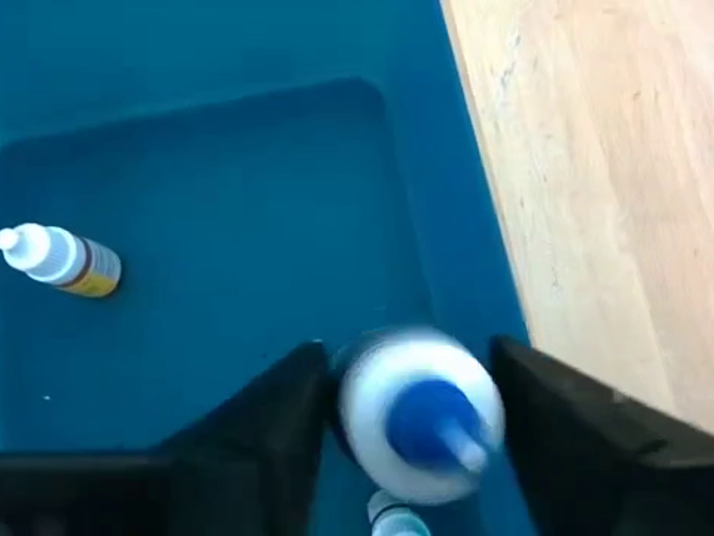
far object the surface at [458, 115] vs the blue-capped bottle at [420, 414]:
the surface at [458, 115]
the surface at [89, 265] distance from lens:
16.2 cm
the white shoulder at [369, 390] observed depth:
8.1 cm
sensor-to-surface at [387, 115] distance:
20.1 cm
line length the blue-capped bottle at [420, 414] to the white shoulder at [369, 390]:
1.0 cm
